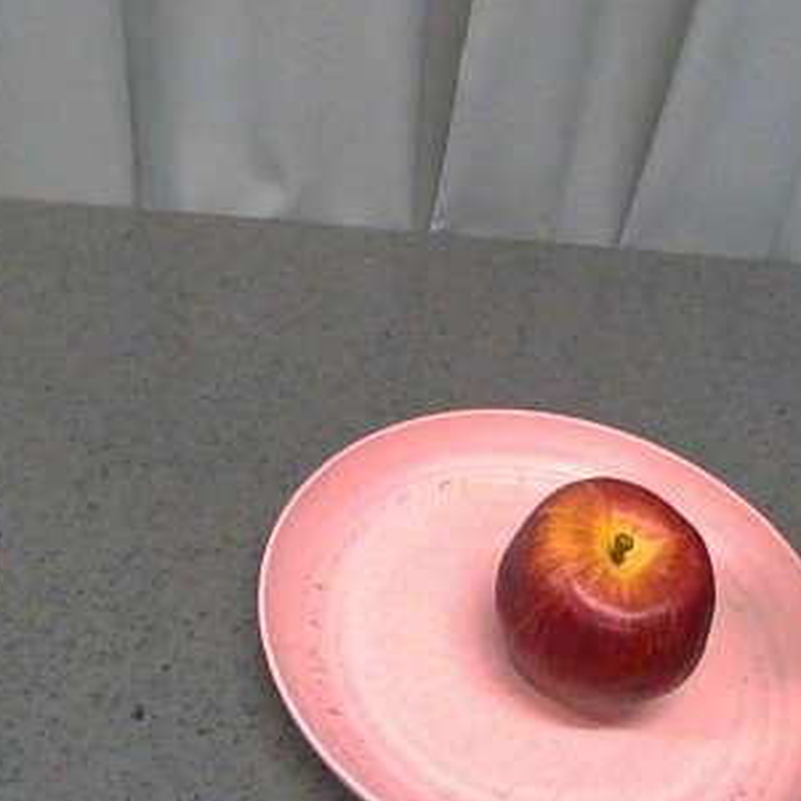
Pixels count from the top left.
At what distance from the camera does the apple appear? Reply in plain English.

Roughly 36.8 centimetres.

Tell me how wide the apple is. Reply in plain English.

It measures about 7.5 centimetres.

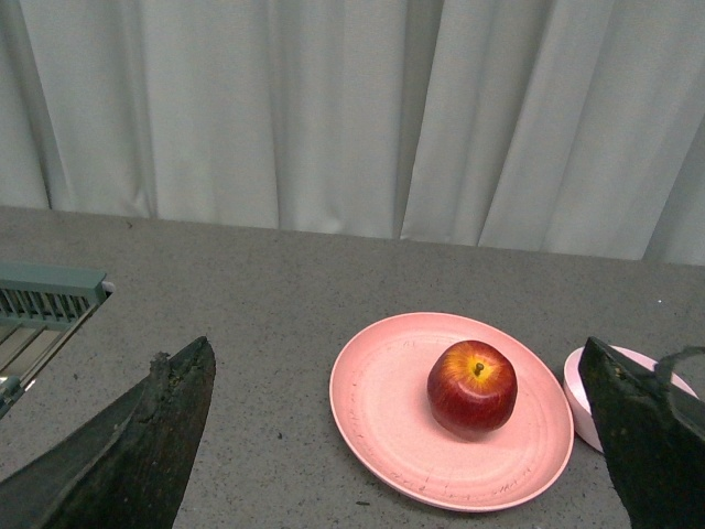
At what distance from the camera does the apple appear? Reply in plain English.

Roughly 37.0 centimetres.

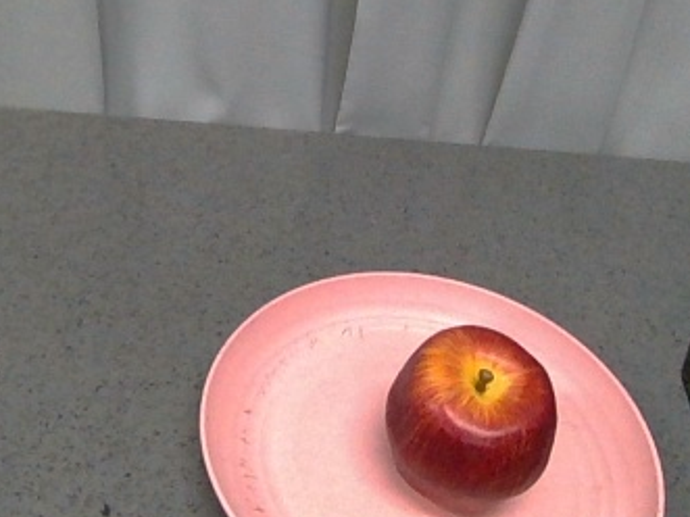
At what distance from the camera does the apple appear? Reply in plain English.

Roughly 36.7 centimetres.

